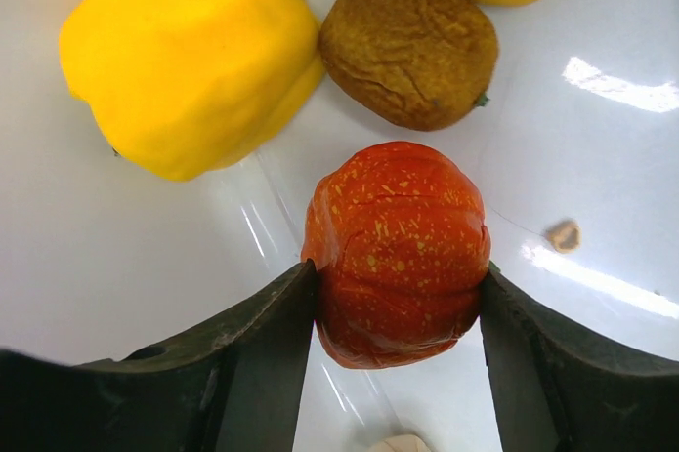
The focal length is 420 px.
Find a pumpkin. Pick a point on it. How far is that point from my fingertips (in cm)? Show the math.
Where the fingertips would meet: pixel (397, 275), depth ≈ 14.9 cm
Pumpkin: pixel (397, 252), depth ≈ 11.7 cm
Ahead = object depth − fingertip depth = 11.7 − 14.9 = -3.2 cm
Right of the fingertips ≈ 0.0 cm
Down from the fingertips ≈ -1.0 cm
Total distance = √(ahead² + right² + down²) = √((-3.2)² + 0.0² + (-1.0)²) = 3.4 cm
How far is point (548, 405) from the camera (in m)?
0.073
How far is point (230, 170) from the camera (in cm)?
21.8
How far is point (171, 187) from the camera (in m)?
0.203
